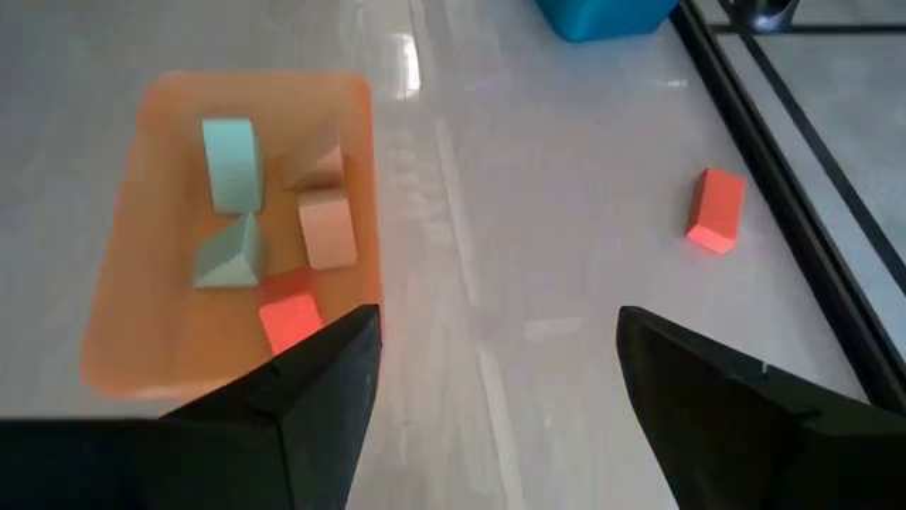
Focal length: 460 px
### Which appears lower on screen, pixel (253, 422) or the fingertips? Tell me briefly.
In the image, pixel (253, 422) appears lower than the fingertips.

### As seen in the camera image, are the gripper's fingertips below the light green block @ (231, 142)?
Yes.

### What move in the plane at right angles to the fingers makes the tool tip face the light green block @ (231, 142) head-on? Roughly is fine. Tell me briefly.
Adjust 15 centimetres to the left and 2 centimetres up.

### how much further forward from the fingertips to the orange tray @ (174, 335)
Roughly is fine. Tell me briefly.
13 centimetres ahead.

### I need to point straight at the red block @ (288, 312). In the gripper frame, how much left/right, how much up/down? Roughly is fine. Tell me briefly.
Shift 10 centimetres to the left and 6 centimetres down.

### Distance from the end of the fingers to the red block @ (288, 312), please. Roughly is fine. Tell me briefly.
Approximately 17 centimetres.

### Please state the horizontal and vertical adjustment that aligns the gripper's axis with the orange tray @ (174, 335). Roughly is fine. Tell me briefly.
It needs 17 centimetres to the left and 8 centimetres down.

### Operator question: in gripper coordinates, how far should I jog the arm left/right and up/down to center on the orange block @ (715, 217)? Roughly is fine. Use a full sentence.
It's 18 centimetres to the right and 3 centimetres down in the gripper's frame.

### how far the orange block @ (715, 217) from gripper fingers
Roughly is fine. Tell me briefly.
Around 29 centimetres to the orange block @ (715, 217).

